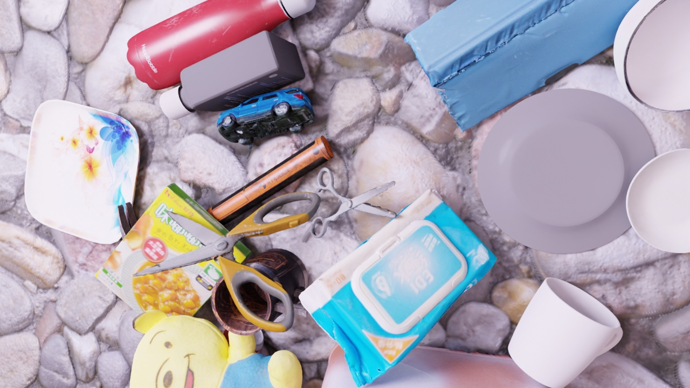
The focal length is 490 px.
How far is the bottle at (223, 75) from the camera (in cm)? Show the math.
Edges: (159, 105), (296, 49)
True size across the view ≈ 17.9 cm
Size in the image = √((296 - 159)² + (105 - 49)²) = 148 px
Depth = focal length · true size / size in the image = 490 · 17.9 / 148 = 59.3 cm
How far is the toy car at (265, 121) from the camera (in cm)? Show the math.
Edges: (218, 131), (311, 103)
True size across the view ≈ 11.9 cm
Size in the image = √((311 - 218)² + (131 - 103)²) = 97 px
Depth = focal length · true size / size in the image = 490 · 11.9 / 97 = 60.1 cm
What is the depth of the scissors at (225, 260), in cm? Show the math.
Edges: (135, 275), (319, 198)
True size across the view ≈ 22.0 cm
Size in the image = √((319 - 135)² + (275 - 198)²) = 199 px
Depth = focal length · true size / size in the image = 490 · 22.0 / 199 = 54.2 cm
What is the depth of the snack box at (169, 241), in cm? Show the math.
Edges: (210, 214), (131, 308)
True size across the view ≈ 15.7 cm
Size in the image = √((210 - 131)² + (308 - 214)²) = 123 px
Depth = focal length · true size / size in the image = 490 · 15.7 / 123 = 62.5 cm
